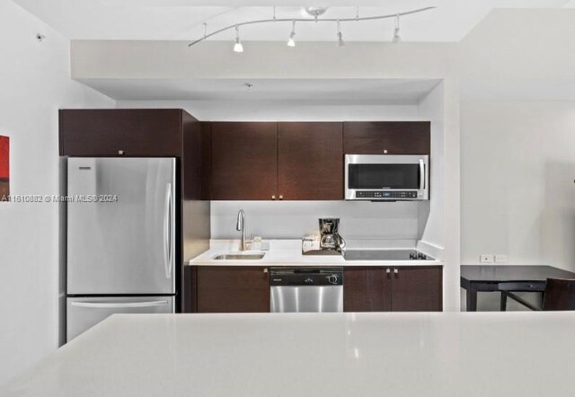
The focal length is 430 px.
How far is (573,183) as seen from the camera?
156 inches

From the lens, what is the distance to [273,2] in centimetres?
204

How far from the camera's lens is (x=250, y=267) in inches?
128

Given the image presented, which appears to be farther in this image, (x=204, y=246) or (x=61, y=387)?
(x=204, y=246)

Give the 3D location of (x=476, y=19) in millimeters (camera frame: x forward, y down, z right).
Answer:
(2658, -1114, 1175)

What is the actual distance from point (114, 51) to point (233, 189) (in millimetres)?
1367

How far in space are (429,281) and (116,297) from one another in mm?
2288

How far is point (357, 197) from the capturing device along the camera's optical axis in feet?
11.6

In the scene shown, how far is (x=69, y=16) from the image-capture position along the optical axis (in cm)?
267

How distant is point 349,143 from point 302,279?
1.19 metres

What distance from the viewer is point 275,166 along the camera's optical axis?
11.7ft

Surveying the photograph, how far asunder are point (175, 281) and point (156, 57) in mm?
1653

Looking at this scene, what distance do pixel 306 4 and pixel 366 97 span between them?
73.3 inches

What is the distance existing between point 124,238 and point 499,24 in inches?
124

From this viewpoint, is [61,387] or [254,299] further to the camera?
[254,299]

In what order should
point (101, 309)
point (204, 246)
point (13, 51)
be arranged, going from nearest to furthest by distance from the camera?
point (13, 51) < point (101, 309) < point (204, 246)

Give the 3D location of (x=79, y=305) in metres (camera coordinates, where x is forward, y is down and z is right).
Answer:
(2.99, 0.75, -1.45)

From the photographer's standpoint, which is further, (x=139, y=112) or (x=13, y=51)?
(x=139, y=112)

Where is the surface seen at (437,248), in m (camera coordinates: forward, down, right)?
(3.34, 0.39, 1.17)

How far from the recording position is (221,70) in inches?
125

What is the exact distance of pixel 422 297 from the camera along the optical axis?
3232 mm

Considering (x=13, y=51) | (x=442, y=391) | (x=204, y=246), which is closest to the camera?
(x=442, y=391)

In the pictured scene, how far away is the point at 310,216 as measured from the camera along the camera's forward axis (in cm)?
392
